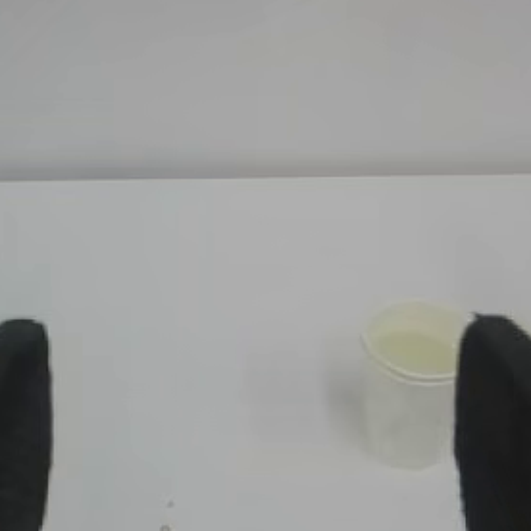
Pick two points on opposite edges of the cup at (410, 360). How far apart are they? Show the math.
Real size ≈ 10.2 cm
Endpoints: (393, 464), (421, 303)
Size in the image = √((421 − 393)² + (464 − 303)²) = 163 px
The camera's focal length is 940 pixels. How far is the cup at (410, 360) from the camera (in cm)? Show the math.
Depth = focal length × real size ÷ size in the image = 940 × 10.2 ÷ 163 = 58.8 cm
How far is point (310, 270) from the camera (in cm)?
77.3
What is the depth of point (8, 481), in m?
0.100
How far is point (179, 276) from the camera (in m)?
0.762
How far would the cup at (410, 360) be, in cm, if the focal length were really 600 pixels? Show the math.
Depth = focal length × real size ÷ size in the image = 600 × 10.2 ÷ 163 = 37.5 cm
